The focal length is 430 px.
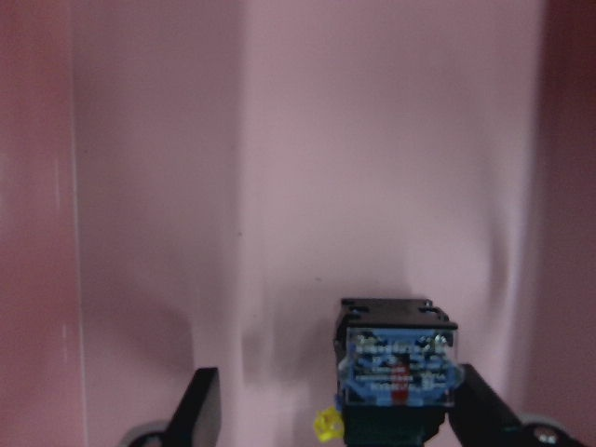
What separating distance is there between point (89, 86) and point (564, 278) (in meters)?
0.180

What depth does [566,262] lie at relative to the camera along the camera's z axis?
15.3 cm

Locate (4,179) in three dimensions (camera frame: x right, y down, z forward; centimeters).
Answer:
(-8.7, -1.4, 12.7)

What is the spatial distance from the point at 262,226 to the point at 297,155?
0.028 meters

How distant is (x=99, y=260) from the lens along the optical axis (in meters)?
0.157

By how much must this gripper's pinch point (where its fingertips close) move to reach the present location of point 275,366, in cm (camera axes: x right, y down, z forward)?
(-2.1, -0.5, 0.1)

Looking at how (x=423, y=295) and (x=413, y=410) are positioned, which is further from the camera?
(x=423, y=295)

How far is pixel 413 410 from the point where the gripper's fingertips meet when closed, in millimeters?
40

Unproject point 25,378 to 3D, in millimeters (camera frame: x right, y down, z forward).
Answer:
(-89, 50, 140)

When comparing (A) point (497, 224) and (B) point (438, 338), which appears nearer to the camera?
(B) point (438, 338)

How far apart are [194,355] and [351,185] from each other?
0.085 meters

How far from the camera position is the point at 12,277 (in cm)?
13.2

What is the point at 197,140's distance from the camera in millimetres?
150

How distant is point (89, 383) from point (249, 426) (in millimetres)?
63

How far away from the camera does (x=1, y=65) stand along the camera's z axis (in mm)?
125

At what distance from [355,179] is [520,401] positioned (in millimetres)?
105

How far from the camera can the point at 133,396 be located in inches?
6.47

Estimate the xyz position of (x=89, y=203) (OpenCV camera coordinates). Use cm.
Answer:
(-7.5, -0.8, 15.4)

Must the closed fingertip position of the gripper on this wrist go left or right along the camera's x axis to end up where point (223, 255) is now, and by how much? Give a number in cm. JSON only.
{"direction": "left", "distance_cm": 4.0}

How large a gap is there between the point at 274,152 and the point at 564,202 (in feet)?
0.339

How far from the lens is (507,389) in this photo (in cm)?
16.2

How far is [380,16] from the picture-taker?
0.143m

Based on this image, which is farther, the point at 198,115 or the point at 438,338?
the point at 198,115

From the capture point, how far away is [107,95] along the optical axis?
0.488ft
